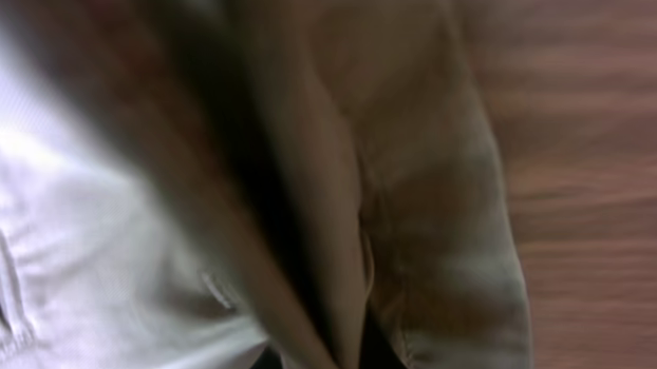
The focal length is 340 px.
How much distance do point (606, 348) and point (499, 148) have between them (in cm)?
8.1

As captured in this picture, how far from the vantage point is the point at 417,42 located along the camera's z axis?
8.3cm

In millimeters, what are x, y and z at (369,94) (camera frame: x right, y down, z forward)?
(11, -23, 89)

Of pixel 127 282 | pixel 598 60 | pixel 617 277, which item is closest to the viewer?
pixel 598 60

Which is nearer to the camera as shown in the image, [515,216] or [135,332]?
[515,216]

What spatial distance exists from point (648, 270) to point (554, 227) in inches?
1.22

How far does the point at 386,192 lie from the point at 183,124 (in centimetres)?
6.1

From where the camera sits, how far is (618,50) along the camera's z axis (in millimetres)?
75

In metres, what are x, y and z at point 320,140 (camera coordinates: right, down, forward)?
(-0.002, -0.011, 0.090)

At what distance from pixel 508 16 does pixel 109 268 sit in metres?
0.14

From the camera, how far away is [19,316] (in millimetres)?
136

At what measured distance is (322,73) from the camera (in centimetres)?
8.8

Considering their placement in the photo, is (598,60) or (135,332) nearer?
(598,60)

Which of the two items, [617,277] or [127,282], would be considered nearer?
[617,277]

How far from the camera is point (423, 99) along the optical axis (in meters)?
0.09

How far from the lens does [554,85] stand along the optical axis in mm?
80

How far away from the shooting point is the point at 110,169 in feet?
0.35

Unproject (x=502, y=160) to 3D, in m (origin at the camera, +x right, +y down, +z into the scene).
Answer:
(0.045, -0.006, 0.088)

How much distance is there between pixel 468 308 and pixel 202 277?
0.279ft

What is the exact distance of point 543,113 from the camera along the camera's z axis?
0.08 meters

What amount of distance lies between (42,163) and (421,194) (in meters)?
0.12

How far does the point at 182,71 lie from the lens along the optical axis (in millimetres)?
94

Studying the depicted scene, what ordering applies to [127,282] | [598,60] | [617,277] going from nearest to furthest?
[598,60], [617,277], [127,282]
